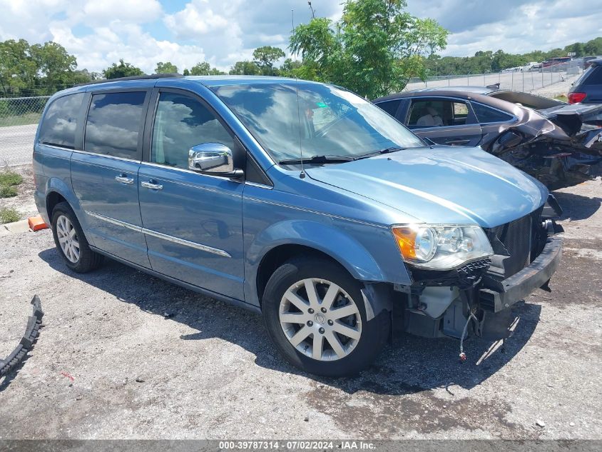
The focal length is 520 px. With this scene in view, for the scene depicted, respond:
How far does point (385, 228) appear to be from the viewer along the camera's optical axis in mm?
2998

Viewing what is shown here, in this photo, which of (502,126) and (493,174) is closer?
(493,174)

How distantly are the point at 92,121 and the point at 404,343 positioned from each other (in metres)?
3.63

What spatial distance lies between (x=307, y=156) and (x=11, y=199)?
322 inches

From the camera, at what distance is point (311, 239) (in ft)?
10.7

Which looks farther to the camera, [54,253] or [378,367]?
[54,253]

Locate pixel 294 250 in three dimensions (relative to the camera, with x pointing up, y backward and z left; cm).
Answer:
(-16, -353, 4)

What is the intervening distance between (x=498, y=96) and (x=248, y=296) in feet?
16.6

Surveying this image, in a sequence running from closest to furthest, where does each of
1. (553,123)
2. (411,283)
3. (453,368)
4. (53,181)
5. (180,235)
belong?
(411,283)
(453,368)
(180,235)
(53,181)
(553,123)

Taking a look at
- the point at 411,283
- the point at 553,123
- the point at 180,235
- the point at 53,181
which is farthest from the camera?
the point at 553,123

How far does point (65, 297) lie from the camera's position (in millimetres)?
5241

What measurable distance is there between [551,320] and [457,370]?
44.0 inches

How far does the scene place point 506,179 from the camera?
3.77 metres

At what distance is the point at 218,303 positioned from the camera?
189 inches

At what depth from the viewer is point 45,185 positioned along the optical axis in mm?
5799

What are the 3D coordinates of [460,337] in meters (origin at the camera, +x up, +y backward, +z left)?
(-0.66, -3.11, -0.95)

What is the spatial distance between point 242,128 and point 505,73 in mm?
38160

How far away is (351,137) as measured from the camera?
4.19 metres

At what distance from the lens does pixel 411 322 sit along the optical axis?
3.22m

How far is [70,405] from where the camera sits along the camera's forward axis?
3388 mm

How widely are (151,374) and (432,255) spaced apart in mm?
2123

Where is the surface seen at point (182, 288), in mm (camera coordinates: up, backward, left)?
(-621, -5191, 1175)

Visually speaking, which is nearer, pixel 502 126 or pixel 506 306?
pixel 506 306
